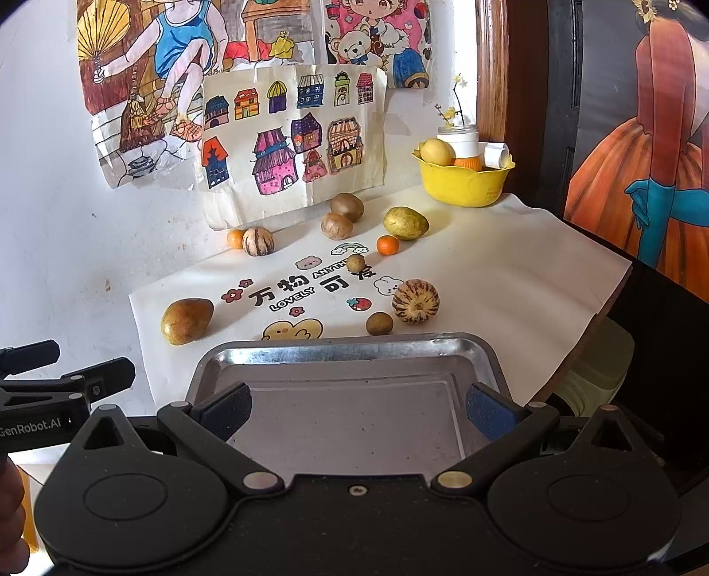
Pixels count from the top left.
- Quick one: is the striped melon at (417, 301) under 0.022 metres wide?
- no
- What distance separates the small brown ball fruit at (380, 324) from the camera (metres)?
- 0.366 metres
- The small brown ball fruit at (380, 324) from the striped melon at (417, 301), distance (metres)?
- 0.048 metres
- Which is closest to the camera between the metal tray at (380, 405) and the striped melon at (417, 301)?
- the metal tray
